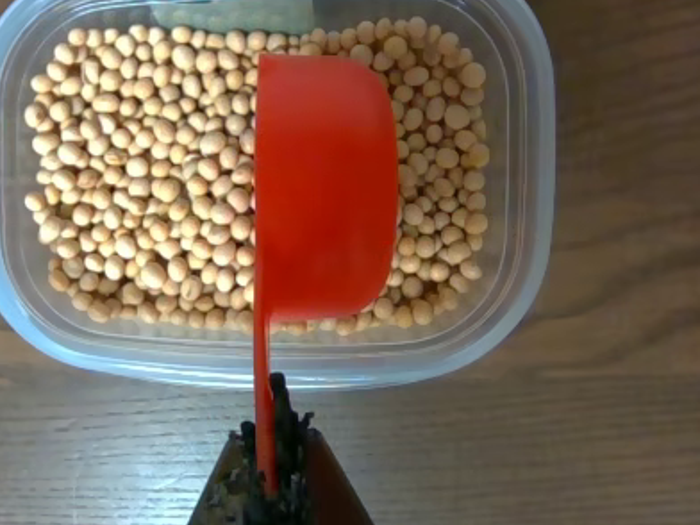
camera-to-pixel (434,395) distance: 23.3 cm
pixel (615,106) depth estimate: 23.1 cm
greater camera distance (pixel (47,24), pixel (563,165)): Pixel (563,165)
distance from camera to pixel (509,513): 23.6 cm
